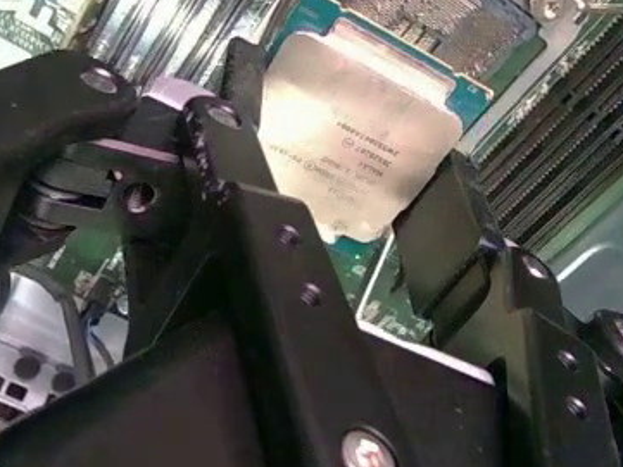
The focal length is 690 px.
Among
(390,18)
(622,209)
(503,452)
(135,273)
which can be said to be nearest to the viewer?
(503,452)

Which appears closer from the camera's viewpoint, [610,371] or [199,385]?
[199,385]

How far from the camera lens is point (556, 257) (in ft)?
0.781

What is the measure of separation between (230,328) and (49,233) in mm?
37

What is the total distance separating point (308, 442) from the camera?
6.2cm

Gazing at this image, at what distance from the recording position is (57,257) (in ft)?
0.800

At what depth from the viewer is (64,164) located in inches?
3.85

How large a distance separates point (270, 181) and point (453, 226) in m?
0.050

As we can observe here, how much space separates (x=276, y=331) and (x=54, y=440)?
23 mm

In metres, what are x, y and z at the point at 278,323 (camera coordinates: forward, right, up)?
(0.072, -0.003, -0.009)

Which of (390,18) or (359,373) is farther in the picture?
(390,18)

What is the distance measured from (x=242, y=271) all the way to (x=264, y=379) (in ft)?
0.048

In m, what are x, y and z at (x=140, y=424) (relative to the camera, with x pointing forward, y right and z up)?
(0.064, -0.016, -0.017)

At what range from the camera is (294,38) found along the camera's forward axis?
12.9 cm

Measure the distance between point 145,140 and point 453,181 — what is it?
0.066m

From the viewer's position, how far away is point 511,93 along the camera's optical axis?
0.201 m

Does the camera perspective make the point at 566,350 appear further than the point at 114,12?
No

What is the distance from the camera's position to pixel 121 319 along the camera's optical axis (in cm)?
27.9

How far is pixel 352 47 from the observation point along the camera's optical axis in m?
0.132

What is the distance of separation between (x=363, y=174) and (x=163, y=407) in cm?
9.1

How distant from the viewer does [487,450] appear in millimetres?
83

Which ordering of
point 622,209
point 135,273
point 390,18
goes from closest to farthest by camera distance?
point 135,273, point 390,18, point 622,209

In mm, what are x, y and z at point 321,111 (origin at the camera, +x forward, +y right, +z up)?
(139, 2, 25)
